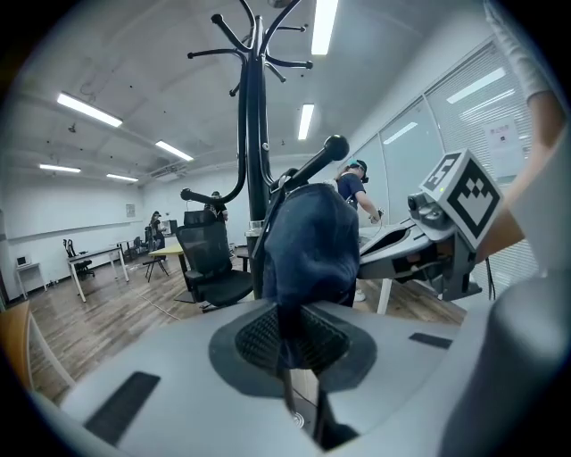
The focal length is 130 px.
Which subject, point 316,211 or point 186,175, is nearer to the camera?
point 316,211

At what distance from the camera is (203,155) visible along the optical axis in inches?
140.82

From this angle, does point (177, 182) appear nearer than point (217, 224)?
No

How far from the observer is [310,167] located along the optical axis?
12.9 cm

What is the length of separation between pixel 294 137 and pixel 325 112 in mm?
1156

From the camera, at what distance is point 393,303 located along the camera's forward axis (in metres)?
1.122

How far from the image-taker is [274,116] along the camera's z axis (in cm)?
280.9

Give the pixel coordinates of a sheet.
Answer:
(500, 140)

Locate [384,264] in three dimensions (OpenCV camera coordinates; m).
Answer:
(0.107, 0.039, 0.123)

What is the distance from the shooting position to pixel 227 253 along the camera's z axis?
4.735ft

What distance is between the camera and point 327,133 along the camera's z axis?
11.168 feet

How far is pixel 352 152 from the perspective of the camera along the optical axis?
2.821 metres

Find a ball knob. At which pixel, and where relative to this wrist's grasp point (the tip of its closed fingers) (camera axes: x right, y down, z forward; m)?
(335, 145), offset (0.034, -0.122, -0.012)

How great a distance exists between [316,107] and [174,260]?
18.762 feet

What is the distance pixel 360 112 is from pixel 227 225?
4805mm

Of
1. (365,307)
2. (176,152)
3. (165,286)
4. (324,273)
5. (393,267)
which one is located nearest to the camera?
(324,273)

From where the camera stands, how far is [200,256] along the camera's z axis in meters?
1.161

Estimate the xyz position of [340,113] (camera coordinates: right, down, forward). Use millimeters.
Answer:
(1377, -2871, 2625)

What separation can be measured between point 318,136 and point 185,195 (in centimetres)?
447.6
